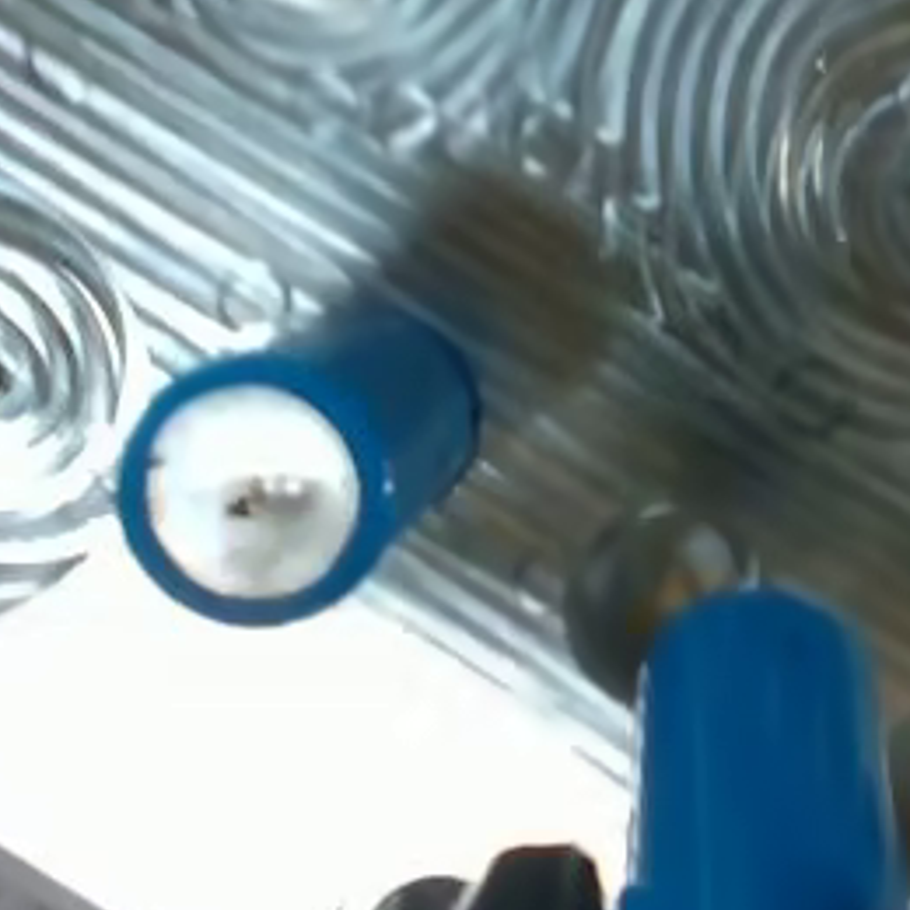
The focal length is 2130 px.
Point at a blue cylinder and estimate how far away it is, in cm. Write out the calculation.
Location: (281, 460)
Endpoints: (265, 352), (344, 592)
Span in the image = √((344 − 265)² + (592 − 352)²) = 253 px
Real span ≈ 1.6 cm
Depth = focal length × real span ÷ span in the image = 2130 × 1.6 ÷ 253 = 13.5 cm
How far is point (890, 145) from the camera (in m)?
0.180
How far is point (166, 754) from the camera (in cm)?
18.7
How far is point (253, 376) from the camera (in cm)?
13.7
